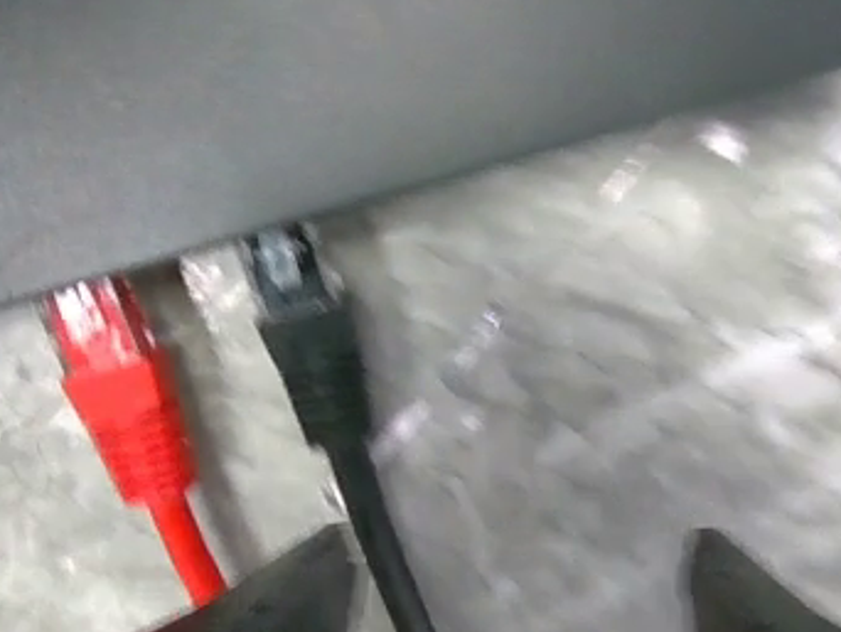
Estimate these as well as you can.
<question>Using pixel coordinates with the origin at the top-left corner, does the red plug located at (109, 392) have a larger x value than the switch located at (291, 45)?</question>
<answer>no</answer>
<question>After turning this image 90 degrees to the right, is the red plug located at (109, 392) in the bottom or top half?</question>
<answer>top</answer>
